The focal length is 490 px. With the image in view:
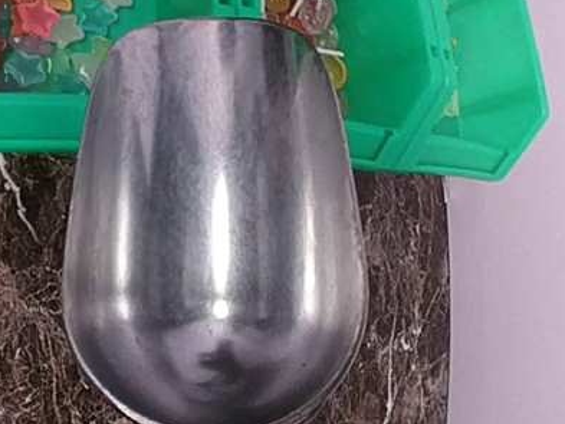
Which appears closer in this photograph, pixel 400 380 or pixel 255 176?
pixel 255 176

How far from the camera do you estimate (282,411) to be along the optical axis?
3.21 inches

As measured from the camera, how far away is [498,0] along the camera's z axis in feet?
1.073

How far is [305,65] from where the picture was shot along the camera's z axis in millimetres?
101

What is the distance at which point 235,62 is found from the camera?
94 mm

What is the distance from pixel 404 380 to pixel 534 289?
189 millimetres

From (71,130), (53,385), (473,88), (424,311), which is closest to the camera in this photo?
(71,130)

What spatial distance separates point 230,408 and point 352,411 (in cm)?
43.7

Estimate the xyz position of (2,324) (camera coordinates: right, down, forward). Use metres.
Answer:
(-0.162, 0.066, 0.249)

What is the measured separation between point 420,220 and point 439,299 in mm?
109

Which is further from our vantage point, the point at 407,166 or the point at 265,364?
the point at 407,166

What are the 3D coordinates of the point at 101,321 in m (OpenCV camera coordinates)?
(-0.031, 0.019, 0.079)

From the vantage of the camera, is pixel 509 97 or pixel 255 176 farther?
pixel 509 97

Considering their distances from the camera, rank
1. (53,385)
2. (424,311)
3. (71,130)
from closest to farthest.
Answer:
(71,130) < (53,385) < (424,311)

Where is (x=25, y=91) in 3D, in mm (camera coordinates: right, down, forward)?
(-122, -60, 210)

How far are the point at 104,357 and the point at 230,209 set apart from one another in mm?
34

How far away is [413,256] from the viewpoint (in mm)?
530

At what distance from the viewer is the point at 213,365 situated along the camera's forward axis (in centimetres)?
7.7

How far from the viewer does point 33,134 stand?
0.598 ft

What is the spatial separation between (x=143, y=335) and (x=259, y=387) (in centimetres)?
2.1

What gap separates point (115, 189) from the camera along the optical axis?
0.085 metres

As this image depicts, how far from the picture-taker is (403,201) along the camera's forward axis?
1.684 ft
